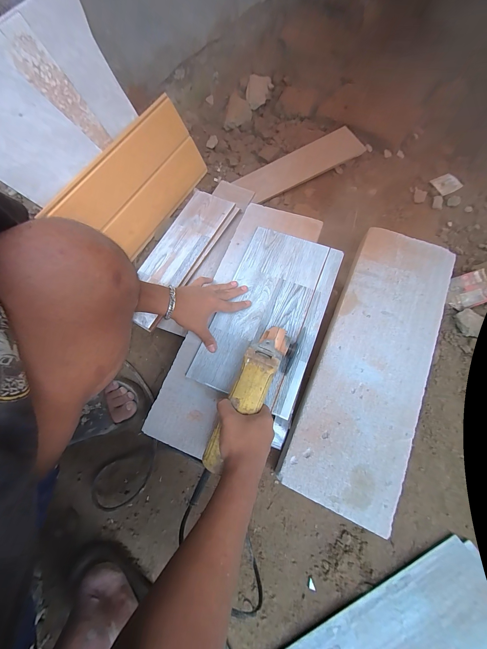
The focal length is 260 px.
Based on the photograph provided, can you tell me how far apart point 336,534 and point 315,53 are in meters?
1.434

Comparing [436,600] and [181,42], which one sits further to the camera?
[181,42]

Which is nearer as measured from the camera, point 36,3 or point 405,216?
point 36,3

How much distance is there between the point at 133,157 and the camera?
649mm

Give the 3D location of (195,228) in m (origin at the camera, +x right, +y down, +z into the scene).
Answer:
(-0.129, -0.256, 0.688)

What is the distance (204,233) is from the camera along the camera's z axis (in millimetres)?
675

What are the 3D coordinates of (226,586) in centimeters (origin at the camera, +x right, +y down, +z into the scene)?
(-1.6, 25.9, 25.6)

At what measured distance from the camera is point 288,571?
1.552ft

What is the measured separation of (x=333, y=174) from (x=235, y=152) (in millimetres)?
325

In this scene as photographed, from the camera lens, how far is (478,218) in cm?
72.9

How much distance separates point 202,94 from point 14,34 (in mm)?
527

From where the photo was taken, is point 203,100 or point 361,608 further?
point 203,100

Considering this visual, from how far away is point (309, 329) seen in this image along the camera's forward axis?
0.541 metres

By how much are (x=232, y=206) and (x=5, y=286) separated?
0.572 metres

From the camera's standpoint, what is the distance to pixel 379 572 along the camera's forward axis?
18.39 inches

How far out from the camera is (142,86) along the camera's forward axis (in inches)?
25.72

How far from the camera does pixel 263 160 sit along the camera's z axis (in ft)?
2.687

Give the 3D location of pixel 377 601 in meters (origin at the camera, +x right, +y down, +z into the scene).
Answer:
(0.229, 0.473, 0.441)

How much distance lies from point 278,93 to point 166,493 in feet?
3.950

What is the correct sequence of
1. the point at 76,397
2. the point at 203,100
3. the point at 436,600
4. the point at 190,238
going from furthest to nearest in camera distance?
the point at 203,100
the point at 190,238
the point at 436,600
the point at 76,397

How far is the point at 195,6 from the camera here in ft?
2.227

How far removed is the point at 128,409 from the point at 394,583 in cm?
58.9

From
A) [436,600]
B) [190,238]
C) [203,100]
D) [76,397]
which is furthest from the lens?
[203,100]
